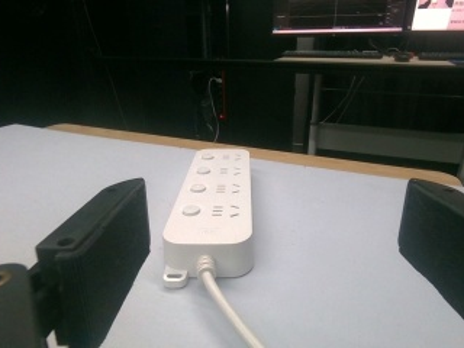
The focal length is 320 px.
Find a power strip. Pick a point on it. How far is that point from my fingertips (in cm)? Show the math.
Where the fingertips would meet: at (263, 192), depth: about 11.2 cm
Power strip: at (210, 210), depth: about 26.8 cm
Ahead = object depth - fingertip depth = 26.8 - 11.2 = 15.6 cm
Right of the fingertips: about -3.2 cm
Down from the fingertips: about 2.5 cm
Total distance = sqrt(ahead^2 + right^2 + down^2) = sqrt(15.6^2 + (-3.2)^2 + 2.5^2) = 16.1 cm
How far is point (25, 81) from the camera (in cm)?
134.1
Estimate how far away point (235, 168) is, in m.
0.352
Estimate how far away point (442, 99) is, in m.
1.807
